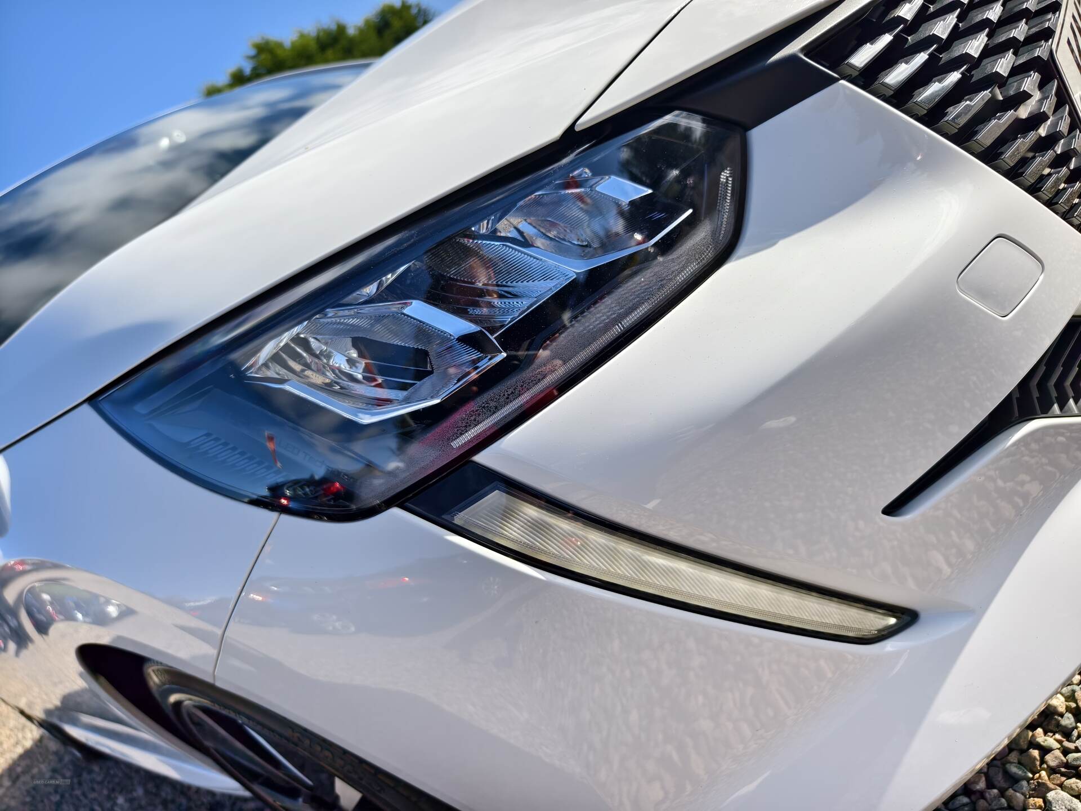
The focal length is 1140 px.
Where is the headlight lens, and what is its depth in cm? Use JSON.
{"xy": [442, 329], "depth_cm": 82.3}
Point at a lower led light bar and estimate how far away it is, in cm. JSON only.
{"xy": [652, 567], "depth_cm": 81.0}
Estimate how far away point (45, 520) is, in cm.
89.2
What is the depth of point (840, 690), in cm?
84.5
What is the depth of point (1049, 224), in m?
0.863
